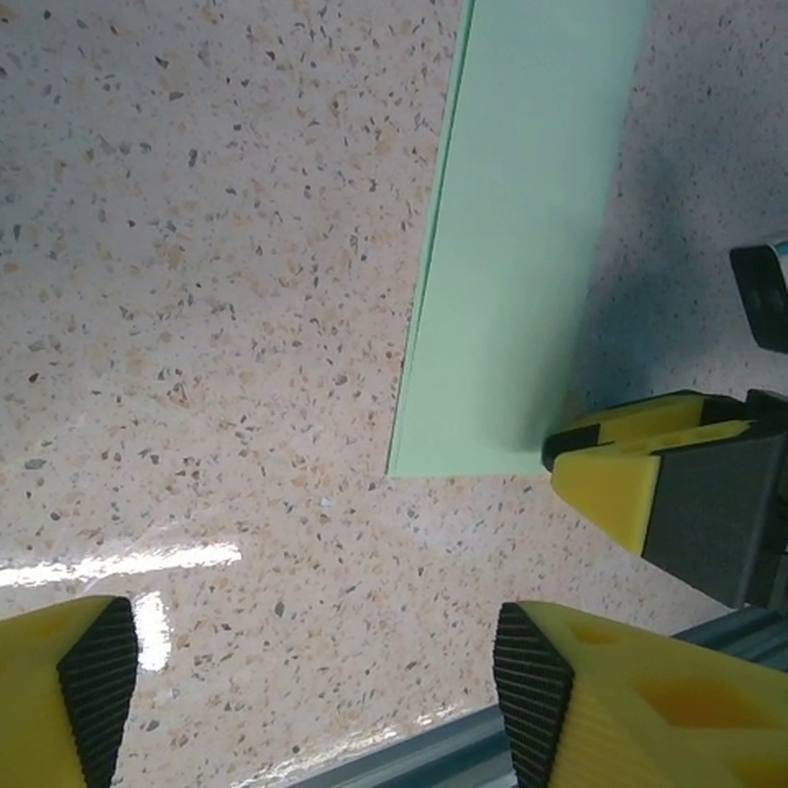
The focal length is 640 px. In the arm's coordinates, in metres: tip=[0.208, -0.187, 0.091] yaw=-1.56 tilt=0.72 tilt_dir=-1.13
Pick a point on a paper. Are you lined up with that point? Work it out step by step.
Paper: at (542, 66)
Where the gripper would land if lowered vertically: (109, 480)
Error right in the picture ≈ 0.164 m
Error up in the picture ≈ 0.122 m
Picture right, in the arm's axes = (cos(yaw), sin(yaw)) = (cos(-1.56), sin(-1.56)) = (0.011, -1.000)
Picture up, in the arm's axes = (-sin(yaw), cos(yaw)) = (1.000, 0.011)
Move = error right × picture right + error up × picture up = 0.164 × (0.011, -1.000) + 0.122 × (1.000, 0.011) = (0.124, -0.163) m
Target = tip + move = (0.208, -0.187) + (0.124, -0.163) = (0.332, -0.350) m
Length of the move = √(0.124² + (-0.163)²) = 0.205 m
Lined up (within 0.02 m)? 0.205 ≥ 0.02, so no
